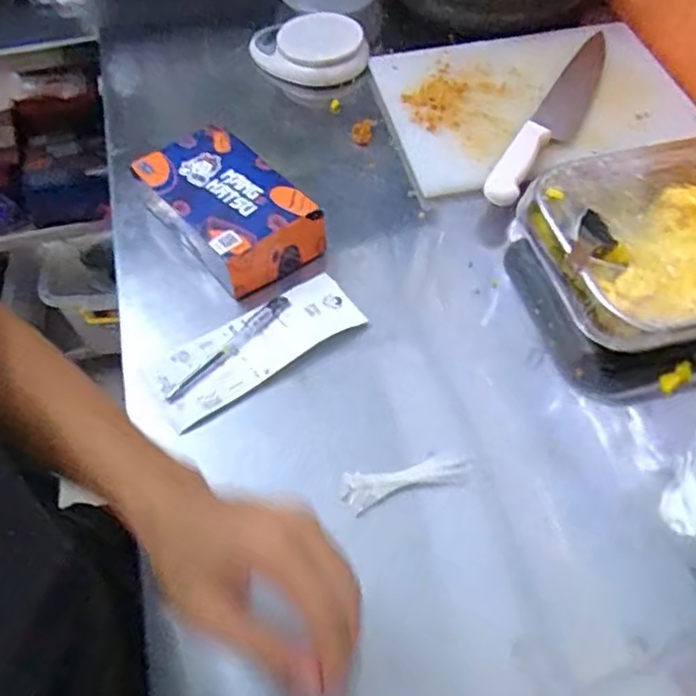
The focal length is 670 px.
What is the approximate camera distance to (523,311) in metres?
0.654

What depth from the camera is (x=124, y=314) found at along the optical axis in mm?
639

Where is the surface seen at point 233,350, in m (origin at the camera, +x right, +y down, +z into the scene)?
(-0.105, 0.002, 0.615)

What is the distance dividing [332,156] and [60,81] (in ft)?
2.244

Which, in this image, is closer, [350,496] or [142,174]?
[350,496]

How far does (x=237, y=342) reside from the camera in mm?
619

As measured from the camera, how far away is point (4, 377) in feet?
1.268

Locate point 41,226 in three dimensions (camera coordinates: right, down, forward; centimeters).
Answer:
(-54.1, -21.4, 118.4)

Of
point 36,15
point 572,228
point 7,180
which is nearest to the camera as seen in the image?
point 572,228

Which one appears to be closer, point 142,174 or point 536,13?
point 142,174

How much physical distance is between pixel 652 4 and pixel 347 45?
0.449 metres

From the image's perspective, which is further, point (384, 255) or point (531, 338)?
point (384, 255)

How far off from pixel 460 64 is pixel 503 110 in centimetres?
10.7

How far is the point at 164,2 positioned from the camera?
0.972 meters

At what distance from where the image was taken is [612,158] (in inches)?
26.00

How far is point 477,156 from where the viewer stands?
2.390 feet

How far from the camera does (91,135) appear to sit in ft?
3.949

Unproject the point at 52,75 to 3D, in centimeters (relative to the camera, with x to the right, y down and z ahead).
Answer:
(-52.9, -48.6, 119.8)

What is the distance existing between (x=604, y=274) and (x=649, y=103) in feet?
0.982

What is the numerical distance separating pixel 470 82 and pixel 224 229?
1.249 ft

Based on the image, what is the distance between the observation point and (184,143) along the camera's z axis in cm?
69.2

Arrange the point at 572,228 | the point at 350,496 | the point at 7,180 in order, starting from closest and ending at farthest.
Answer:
the point at 350,496 → the point at 572,228 → the point at 7,180

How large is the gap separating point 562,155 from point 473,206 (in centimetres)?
10.7
